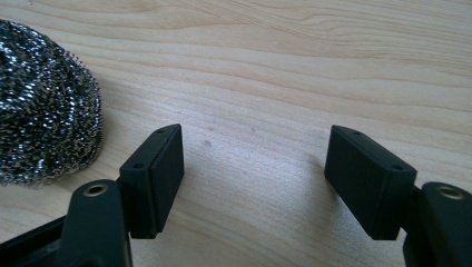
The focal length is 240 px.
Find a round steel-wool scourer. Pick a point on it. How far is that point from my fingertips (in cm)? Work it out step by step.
Where the fingertips would meet: at (254, 147), depth ≈ 11.2 cm
Round steel-wool scourer: at (51, 135), depth ≈ 8.3 cm
Forward = object depth − fingertip depth = 8.3 − 11.2 = -2.9 cm
Right of the fingertips ≈ -7.3 cm
Down from the fingertips ≈ -0.6 cm
Straight-line distance = √(forward² + right² + down²) = √((-2.9)² + (-7.3)² + (-0.6)²) = 7.9 cm
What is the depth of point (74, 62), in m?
0.097
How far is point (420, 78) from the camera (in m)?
0.133
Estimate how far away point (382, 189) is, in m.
0.066
